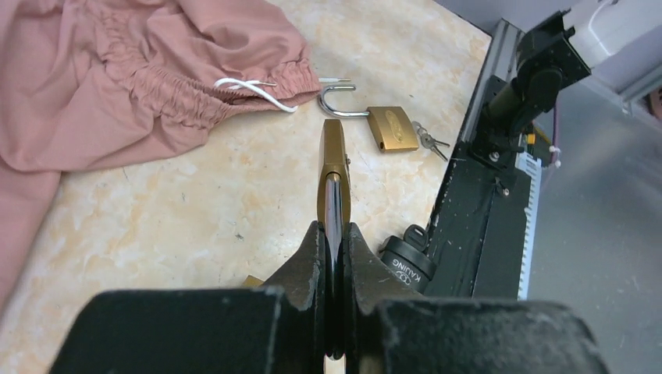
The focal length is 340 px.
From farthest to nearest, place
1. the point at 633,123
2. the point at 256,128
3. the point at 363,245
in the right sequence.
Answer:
1. the point at 633,123
2. the point at 256,128
3. the point at 363,245

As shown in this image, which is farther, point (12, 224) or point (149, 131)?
point (149, 131)

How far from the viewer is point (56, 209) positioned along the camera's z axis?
10.81 inches

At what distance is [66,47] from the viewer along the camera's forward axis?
0.282 m

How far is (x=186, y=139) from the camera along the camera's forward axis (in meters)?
0.322

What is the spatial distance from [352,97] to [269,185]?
7.05 inches

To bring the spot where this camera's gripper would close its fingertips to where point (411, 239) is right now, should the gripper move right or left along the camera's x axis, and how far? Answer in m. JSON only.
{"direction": "right", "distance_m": 0.077}

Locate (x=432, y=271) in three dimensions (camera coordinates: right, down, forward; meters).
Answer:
(0.093, 0.083, 0.329)

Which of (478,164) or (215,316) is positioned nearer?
(215,316)

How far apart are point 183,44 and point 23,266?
0.847 feet

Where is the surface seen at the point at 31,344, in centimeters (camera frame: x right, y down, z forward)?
(-21.1, 10.9, 23.1)

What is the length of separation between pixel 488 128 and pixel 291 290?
47.9 centimetres

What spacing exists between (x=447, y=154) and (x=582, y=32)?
19.4cm

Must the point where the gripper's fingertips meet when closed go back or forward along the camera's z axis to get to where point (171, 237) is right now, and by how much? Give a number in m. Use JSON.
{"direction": "forward", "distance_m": 0.144}

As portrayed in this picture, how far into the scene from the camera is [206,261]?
0.959 ft

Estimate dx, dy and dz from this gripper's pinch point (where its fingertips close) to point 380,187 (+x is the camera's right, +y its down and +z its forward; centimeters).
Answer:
(5.1, -1.9, 24.0)

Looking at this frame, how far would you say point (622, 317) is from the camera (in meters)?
0.402

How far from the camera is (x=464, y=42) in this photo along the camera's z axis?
603 mm

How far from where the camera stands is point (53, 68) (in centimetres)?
27.6

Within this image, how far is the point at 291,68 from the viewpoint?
38.6cm

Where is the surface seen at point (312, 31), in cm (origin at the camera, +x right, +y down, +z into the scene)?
(-3.4, -22.5, 48.5)

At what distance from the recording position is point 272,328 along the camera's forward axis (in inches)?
1.26

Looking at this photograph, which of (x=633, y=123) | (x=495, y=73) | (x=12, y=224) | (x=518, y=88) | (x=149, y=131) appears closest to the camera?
(x=12, y=224)

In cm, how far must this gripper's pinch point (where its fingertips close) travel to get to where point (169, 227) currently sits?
20.9

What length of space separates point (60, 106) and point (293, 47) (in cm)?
22.9

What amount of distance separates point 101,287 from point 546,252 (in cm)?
46.9
